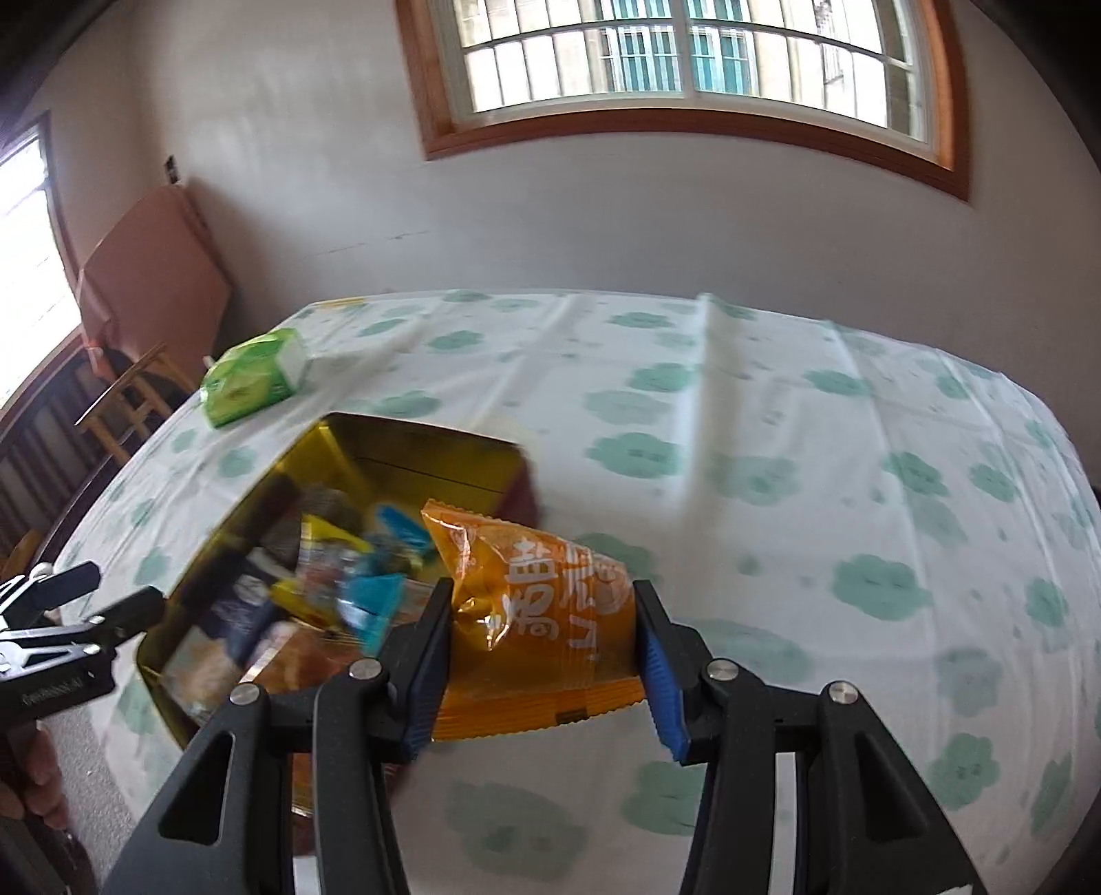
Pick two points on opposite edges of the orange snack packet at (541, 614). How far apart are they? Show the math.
True size ~ 4.4 cm
Edge pixels: (452, 619), (635, 610)
Size in the image = sqrt((635 - 452)**2 + (619 - 610)**2) = 183 px
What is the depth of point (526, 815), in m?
0.138
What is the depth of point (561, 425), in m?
0.315
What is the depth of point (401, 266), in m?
1.299
